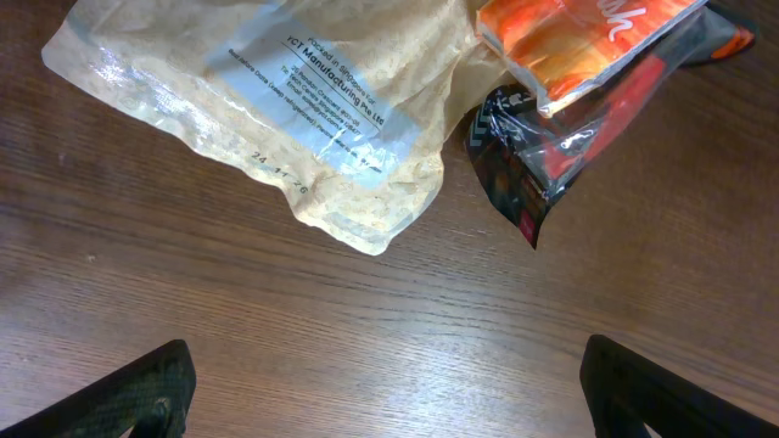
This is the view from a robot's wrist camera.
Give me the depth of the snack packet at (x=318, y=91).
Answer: The depth is 135 mm.
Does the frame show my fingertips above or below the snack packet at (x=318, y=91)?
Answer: In the frame, the fingertips are below the snack packet at (x=318, y=91).
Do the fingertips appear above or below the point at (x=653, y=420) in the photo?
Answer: The fingertips appear above the point at (x=653, y=420) in the photo.
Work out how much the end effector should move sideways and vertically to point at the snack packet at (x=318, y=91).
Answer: 24 mm left and 52 mm up, roughly.
